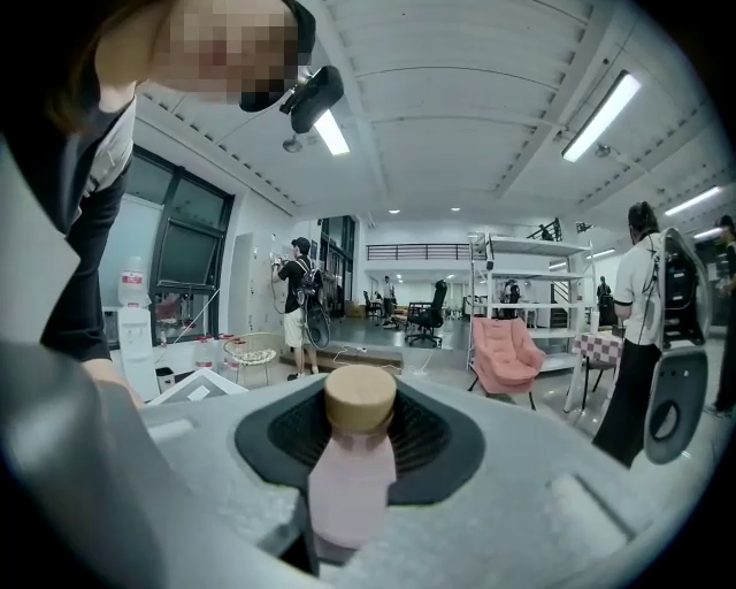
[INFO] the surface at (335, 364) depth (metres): 2.3
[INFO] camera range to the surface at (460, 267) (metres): 5.1
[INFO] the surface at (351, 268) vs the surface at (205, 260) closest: surface at (205, 260)
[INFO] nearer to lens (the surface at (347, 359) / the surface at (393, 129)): surface at (393, 129)
